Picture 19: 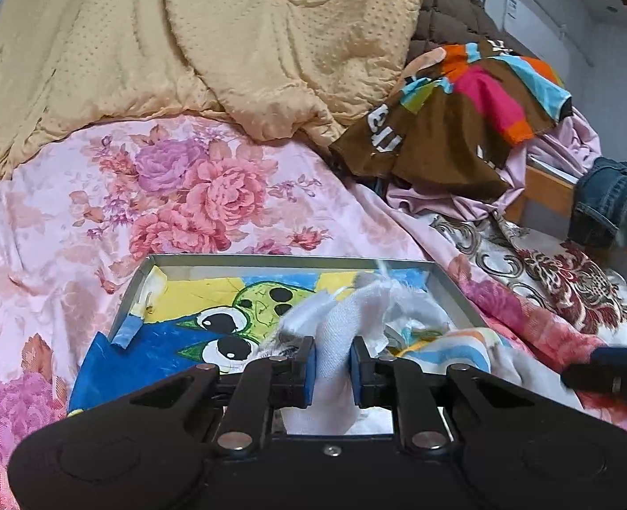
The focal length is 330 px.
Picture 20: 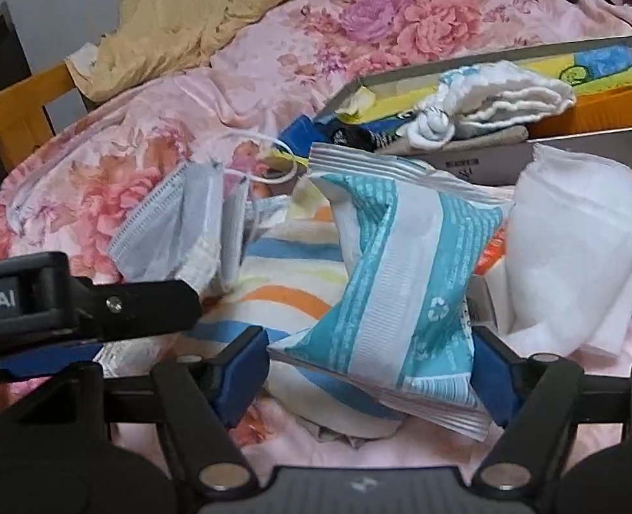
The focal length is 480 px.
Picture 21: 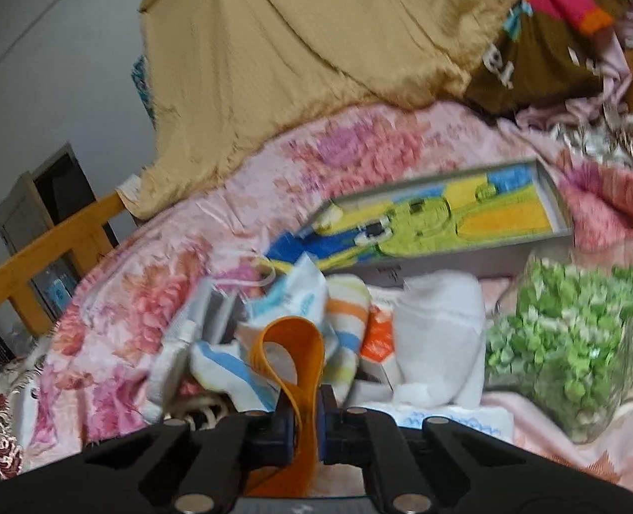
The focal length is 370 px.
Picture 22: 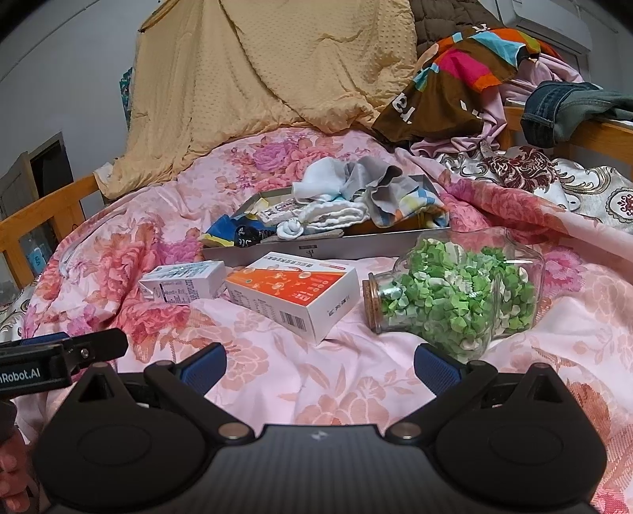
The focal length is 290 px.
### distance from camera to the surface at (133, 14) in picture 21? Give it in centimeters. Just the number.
117.8

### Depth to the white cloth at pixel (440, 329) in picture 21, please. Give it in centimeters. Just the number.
22.4

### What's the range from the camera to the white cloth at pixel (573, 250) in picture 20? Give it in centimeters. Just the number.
17.6

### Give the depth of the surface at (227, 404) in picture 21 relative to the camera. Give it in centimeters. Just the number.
23.2

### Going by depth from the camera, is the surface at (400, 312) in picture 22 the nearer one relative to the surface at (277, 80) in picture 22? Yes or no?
yes

